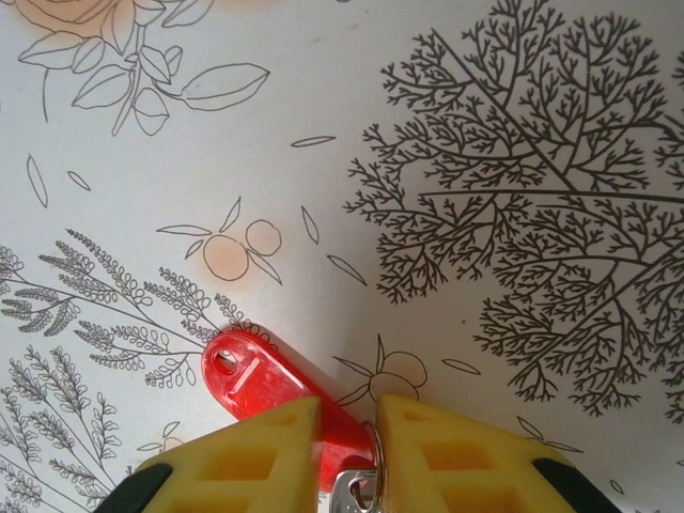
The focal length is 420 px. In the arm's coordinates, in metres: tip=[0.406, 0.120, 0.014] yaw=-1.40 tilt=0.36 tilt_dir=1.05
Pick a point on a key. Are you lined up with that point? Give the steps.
Key: at (262, 376)
Going straight down, the gripper lands at: (351, 412)
Error right in the image ≈ -0.021 m
Error up in the image ≈ 0.007 m
Image right, in the arm's axes = (cos(yaw), sin(yaw)) = (cos(-1.40), sin(-1.40)) = (0.170, -0.985)
Image up, in the arm's axes = (-sin(yaw), cos(yaw)) = (0.985, 0.170)
Move = error right × image right + error up × image up = -0.021 × (0.170, -0.985) + 0.007 × (0.985, 0.170) = (0.003, 0.022) m
New position = tip + move = (0.406, 0.120) + (0.003, 0.022) = (0.409, 0.142) m
Length of the move = √(0.003² + 0.022²) = 0.022 m
Lined up (within 0.02 m)? 0.022 ≥ 0.02, so no
